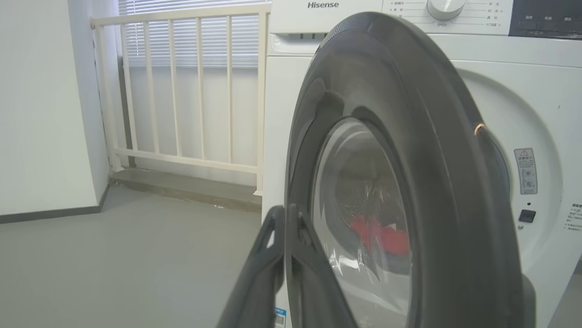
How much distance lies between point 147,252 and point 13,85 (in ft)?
3.330

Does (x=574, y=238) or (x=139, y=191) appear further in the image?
(x=139, y=191)

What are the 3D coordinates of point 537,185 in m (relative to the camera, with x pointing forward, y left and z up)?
(0.435, -0.421, -0.036)

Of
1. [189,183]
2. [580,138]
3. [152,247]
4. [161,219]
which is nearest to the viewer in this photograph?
[580,138]

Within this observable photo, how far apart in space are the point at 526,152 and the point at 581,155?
0.238 feet

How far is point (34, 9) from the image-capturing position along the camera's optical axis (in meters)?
1.148

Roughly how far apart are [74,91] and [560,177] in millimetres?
1785

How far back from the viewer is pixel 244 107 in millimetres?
1439

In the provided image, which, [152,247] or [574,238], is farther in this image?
[152,247]

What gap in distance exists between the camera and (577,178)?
40.0 cm

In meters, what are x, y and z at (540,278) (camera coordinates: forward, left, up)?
(0.439, -0.449, -0.203)

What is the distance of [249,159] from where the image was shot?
1534 mm

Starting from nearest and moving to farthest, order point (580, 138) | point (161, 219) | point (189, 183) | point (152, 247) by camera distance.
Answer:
point (580, 138), point (152, 247), point (161, 219), point (189, 183)

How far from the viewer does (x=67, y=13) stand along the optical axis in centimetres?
120.6

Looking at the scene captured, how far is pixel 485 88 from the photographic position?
433 mm

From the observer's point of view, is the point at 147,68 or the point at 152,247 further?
the point at 147,68

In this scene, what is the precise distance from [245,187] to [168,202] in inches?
19.21

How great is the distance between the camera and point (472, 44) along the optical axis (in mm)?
419

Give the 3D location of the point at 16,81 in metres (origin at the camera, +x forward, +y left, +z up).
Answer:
(1.177, 1.273, 0.389)

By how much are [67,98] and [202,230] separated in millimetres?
937

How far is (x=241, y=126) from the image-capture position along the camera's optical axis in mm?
1479

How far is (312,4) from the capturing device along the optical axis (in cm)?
48.7

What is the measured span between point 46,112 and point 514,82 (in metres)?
1.766
